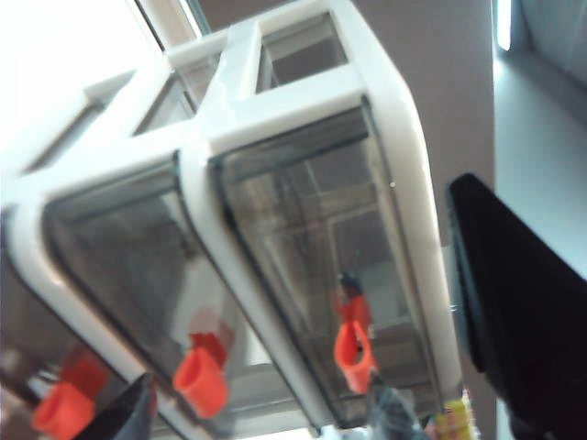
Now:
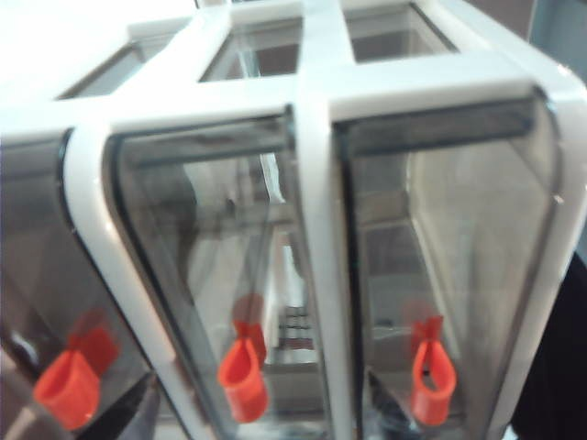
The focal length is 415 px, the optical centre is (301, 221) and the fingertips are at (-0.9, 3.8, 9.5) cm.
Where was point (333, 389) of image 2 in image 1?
[290, 379]
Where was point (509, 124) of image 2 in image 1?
[354, 128]
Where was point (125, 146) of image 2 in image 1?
[58, 210]
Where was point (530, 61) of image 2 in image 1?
[373, 70]
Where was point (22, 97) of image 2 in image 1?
out of view
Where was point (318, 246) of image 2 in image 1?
[221, 259]
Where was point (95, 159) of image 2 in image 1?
[33, 226]
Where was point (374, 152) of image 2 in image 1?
[247, 176]
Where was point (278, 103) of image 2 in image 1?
[170, 150]
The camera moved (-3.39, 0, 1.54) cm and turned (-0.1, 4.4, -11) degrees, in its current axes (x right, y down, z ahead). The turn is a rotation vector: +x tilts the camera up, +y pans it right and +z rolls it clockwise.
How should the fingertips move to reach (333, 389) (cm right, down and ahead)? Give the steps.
Same point in image 1: (290, 379)
Lens distortion: small
With the camera's turn undone = (290, 379) rotated by (0.1, -4.4, 11) degrees = (228, 371)
Shift in x = 228 − 333 = -105 px
Pixels from centre = 228 − 301 = -73 px
Depth = (focal length × move right − pixels from centre × move ahead) ÷ shift = (415 × (-3.39) − (-73) × 1.54) ÷ (-105) = (-1406.85 − (-112.42)) ÷ (-105) = -1294.43 ÷ (-105) = 12.3 cm
Right of the camera = (x − centre x) × depth ÷ focal length = (333 − 301) × 12.3 ÷ 415 = 0.9 cm
Down from the camera = (y − centre y) × depth ÷ focal length = (389 − 221) × 12.3 ÷ 415 = 5.0 cm
From the fingertips = (right, down, depth) − fingertips = (0.9, 5.0, 12.3) − (-0.9, 3.8, 9.5) = (1.8, 1.2, 2.8) cm
Between the fingers? no
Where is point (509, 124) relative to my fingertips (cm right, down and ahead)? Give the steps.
Same point in image 1: (354, 128)
Lens distortion: small
With the camera's turn undone = (354, 128) rotated by (0.1, -4.4, 11) degrees = (339, 137)
Shift in x = 339 − 509 = -170 px
Pixels from centre = 339 − 301 = 38 px
Depth = (focal length × move right − pixels from centre × move ahead) ÷ shift = (415 × (-3.39) − 38 × 1.54) ÷ (-170) = (-1406.85 − 58.52) ÷ (-170) = -1465.37 ÷ (-170) = 8.6 cm
Right of the camera = (x − centre x) × depth ÷ focal length = (509 − 301) × 8.6 ÷ 415 = 4.3 cm
Down from the camera = (y − centre y) × depth ÷ focal length = (124 − 221) × 8.6 ÷ 415 = -2.0 cm
From the fingertips = (right, down, depth) − fingertips = (4.3, -2.0, 8.6) − (-0.9, 3.8, 9.5) = (5.2, -5.8, -0.9) cm
Between the fingers? no
